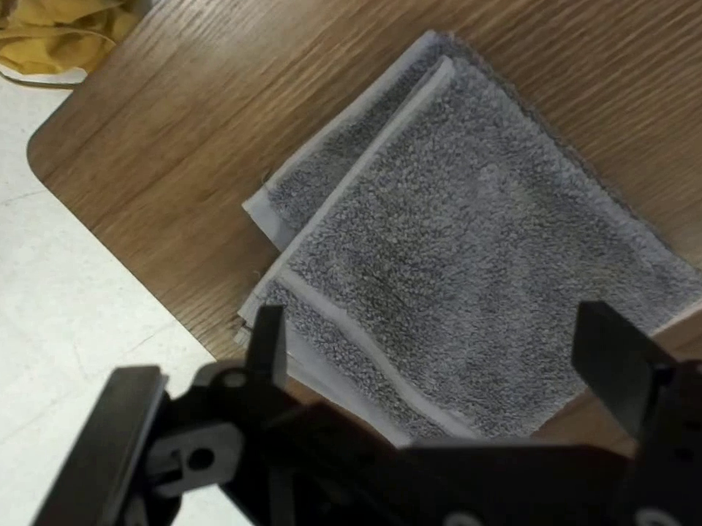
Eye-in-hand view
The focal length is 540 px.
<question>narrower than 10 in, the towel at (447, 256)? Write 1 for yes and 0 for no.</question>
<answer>1</answer>
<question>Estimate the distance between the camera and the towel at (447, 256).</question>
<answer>I'd say 9.8 in.</answer>
